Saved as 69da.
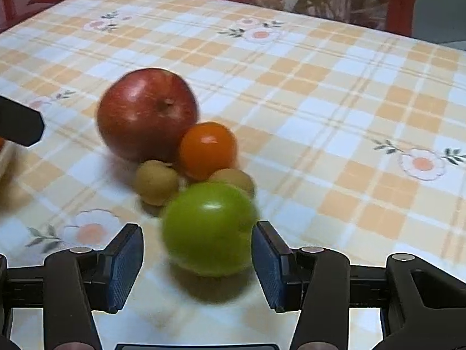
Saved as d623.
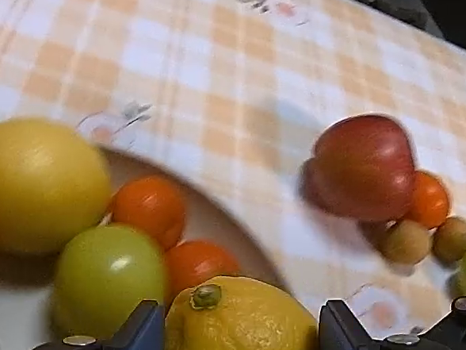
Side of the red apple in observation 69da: left.
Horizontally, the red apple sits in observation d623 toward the right.
